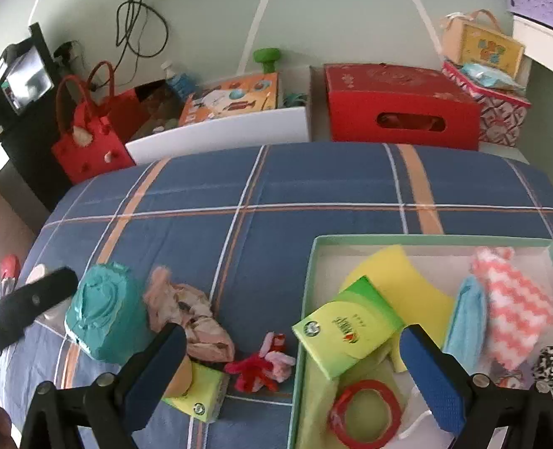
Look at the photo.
**Question:** Give a pixel on the red-and-pink scrunchie, and its distance along the optical axis in cm.
**Answer:** 263,363, 18.0 centimeters

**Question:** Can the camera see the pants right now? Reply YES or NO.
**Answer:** NO

**Question:** At which pixel can you see a crumpled pink cloth, and how far away, in cm?
**Answer:** 186,315, 21.0 centimeters

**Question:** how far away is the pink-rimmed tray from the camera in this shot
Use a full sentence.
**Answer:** I can't tell, because I don't see any pink-rimmed tray.

**Question:** What's the length of the vector from the spot at 418,207 to the spot at 268,370? Use a full sentence.
**Answer:** distance from the spot at 418,207 to the spot at 268,370 is roughly 24.4 centimeters

**Question:** Give a pixel on a green packet, and its distance along the optical axis in cm.
**Answer:** 349,327, 15.4 centimeters

**Question:** Report the depth value at the spot at 179,319. Use a full sentence.
**Answer:** The z-distance from the camera to the spot at 179,319 is 20.1 centimeters.

